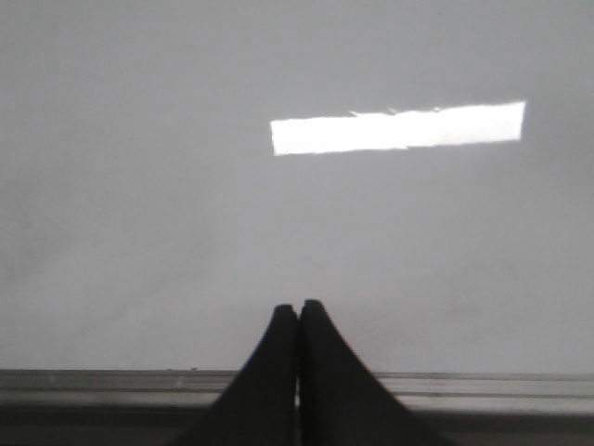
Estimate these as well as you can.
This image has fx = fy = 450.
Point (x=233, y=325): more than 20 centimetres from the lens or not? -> Yes
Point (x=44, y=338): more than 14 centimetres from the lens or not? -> Yes
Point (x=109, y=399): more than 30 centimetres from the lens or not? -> No
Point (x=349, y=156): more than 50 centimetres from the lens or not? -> No
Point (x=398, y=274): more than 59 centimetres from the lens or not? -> No
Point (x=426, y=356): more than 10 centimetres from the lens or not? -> Yes
